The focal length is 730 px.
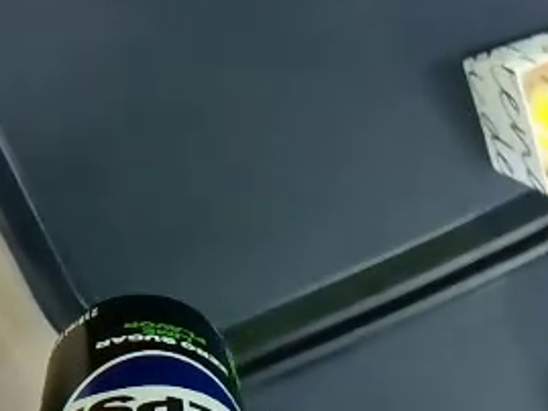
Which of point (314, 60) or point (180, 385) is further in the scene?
point (314, 60)

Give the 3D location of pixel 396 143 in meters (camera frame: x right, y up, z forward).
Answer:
(0.054, 0.027, 0.317)

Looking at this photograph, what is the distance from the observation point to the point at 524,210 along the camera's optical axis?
334mm

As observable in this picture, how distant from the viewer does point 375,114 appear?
0.313 m

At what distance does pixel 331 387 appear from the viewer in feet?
1.117

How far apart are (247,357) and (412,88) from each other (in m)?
0.140

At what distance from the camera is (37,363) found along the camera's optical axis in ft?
1.045

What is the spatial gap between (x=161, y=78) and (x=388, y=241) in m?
0.122

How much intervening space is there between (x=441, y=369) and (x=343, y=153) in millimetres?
118

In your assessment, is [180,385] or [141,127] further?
[141,127]

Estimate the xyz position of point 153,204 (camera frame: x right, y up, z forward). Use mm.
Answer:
(-50, 1, 307)

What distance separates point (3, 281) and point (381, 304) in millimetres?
172

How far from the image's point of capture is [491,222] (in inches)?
13.11

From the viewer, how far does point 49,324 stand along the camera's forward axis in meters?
0.314

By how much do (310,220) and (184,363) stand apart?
0.566 ft

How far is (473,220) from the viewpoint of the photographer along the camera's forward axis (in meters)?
0.332

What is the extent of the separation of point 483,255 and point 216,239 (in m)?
0.125

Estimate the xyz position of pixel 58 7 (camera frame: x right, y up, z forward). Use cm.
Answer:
(-8.5, 8.2, 28.1)

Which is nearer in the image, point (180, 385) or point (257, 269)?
point (180, 385)

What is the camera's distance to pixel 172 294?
31.7 cm

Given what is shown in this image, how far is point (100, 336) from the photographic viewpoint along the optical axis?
162mm
